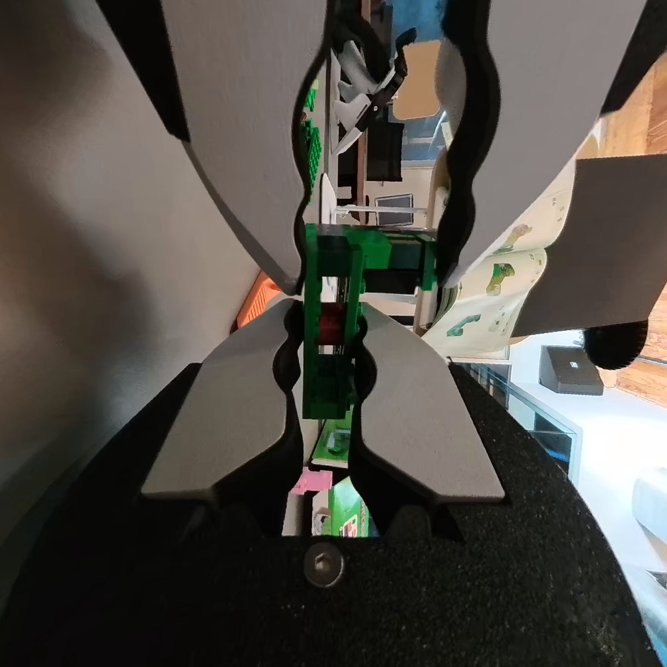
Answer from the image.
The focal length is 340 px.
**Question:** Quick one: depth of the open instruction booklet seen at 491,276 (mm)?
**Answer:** 478 millimetres or so.

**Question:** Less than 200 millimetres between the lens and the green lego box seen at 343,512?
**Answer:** No

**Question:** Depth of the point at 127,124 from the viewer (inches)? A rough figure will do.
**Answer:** About 4 inches from the camera.

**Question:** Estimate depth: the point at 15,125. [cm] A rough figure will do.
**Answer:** The depth is 7 centimetres.

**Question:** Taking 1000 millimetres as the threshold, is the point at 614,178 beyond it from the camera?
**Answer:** No

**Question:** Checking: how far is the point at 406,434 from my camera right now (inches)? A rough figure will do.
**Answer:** 3 inches.

